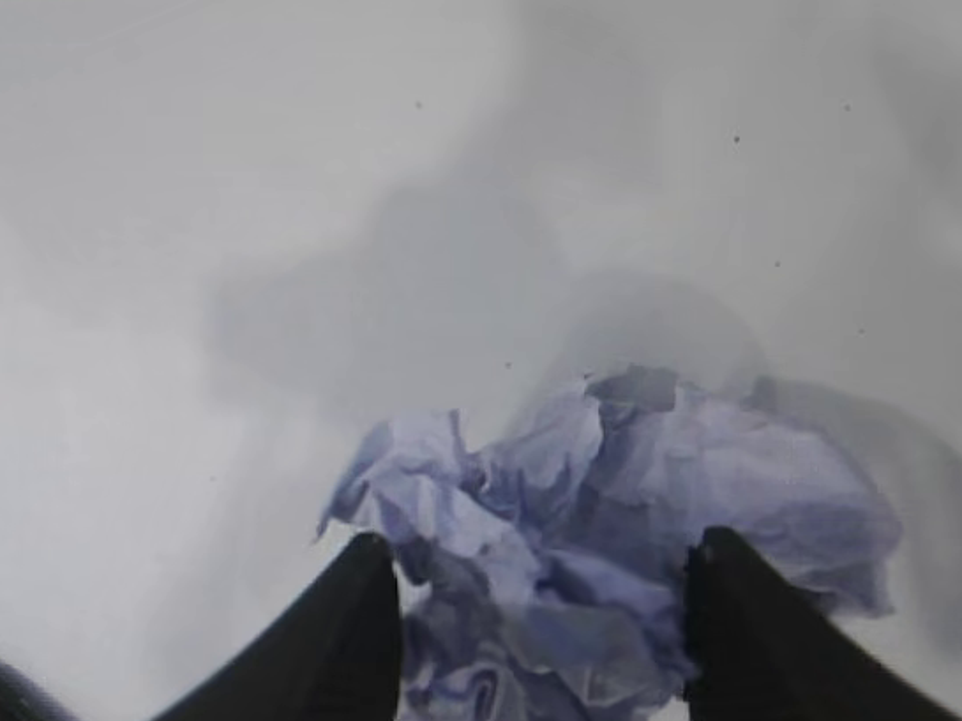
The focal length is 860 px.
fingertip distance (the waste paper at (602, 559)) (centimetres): 1.2
